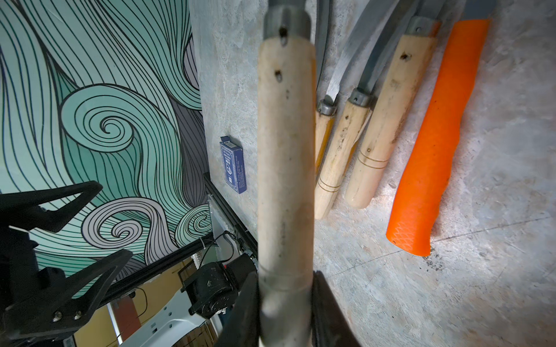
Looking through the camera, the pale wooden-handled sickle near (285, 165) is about 65mm away.
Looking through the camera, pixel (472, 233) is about 137mm away.
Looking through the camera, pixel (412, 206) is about 143mm away.
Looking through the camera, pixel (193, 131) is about 548mm away.
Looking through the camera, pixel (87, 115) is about 394mm away.
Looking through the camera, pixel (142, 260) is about 654mm away.
